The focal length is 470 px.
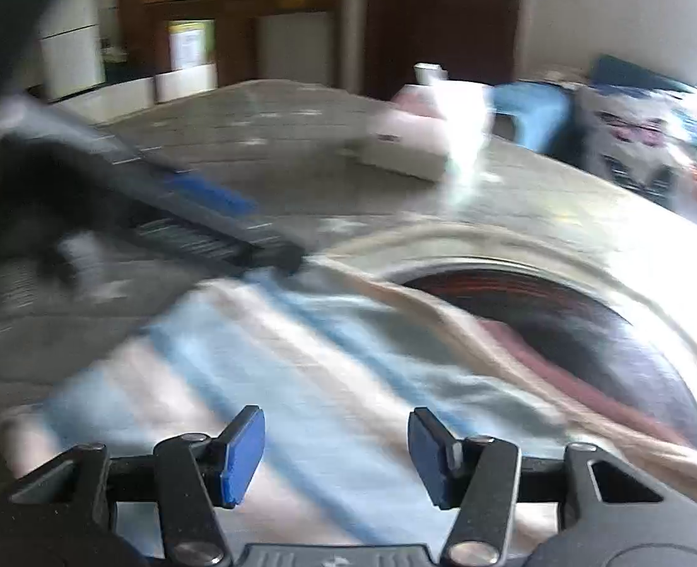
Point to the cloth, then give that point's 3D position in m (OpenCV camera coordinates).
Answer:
(311, 365), at (-0.017, 0.037, 0.210)

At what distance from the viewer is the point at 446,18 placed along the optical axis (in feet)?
6.569

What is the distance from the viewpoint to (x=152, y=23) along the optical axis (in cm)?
230.4

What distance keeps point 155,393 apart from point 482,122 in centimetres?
34.1

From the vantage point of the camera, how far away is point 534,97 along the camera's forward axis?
1235 mm

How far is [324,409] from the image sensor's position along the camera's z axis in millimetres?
201

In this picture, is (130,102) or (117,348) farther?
(130,102)

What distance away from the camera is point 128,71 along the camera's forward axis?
3557 mm

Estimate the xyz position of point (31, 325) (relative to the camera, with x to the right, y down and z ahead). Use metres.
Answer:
(-0.189, 0.023, 0.232)

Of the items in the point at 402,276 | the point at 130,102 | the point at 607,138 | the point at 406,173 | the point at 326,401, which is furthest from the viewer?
the point at 130,102

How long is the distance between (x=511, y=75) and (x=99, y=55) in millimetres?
3428

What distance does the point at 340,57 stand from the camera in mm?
2321

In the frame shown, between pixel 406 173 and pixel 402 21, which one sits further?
pixel 402 21

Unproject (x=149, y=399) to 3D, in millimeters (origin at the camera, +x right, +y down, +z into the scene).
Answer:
(-84, 49, 181)

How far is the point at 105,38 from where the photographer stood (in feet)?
11.468

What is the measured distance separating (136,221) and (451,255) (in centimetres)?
22.1

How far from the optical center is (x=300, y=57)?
2477 millimetres

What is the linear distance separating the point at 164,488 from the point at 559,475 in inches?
2.93
